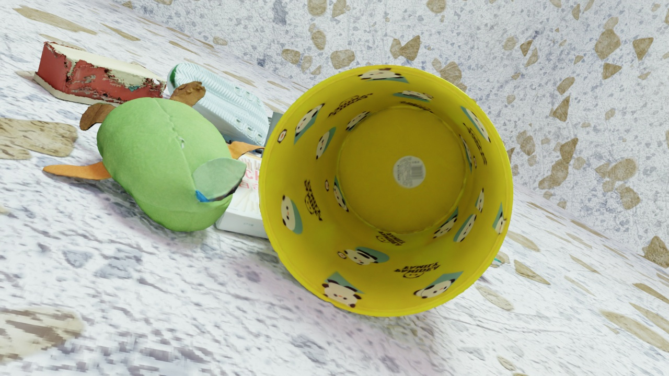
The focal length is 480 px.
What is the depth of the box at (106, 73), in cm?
73.1
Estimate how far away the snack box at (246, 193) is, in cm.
57.2
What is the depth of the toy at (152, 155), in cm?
50.6
